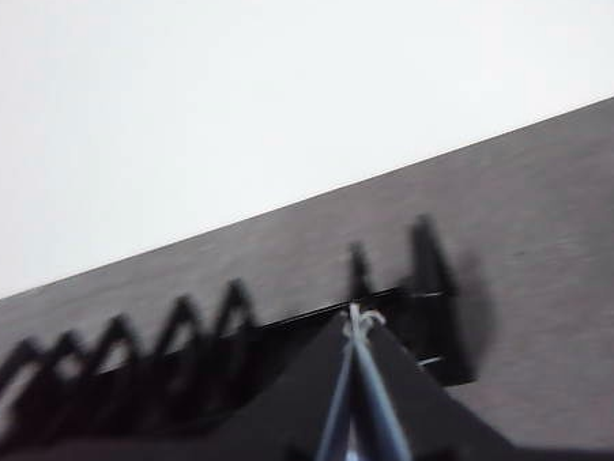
[request] How far into the scene is point [199, 127], counting from the camera (cm)? Round it. Digits only.
[reply] 79
[request] camera to point [405, 44] distance pls
Measure in cm. Round it. Digits only.
[reply] 71
[request] How far does point [365, 53] lie from the point of view of this shot (cm)? Round it. Digits only.
[reply] 72
[request] Tell me the distance from the camera to point [383, 408]. Measure in cm. Round it. Digits only.
[reply] 9
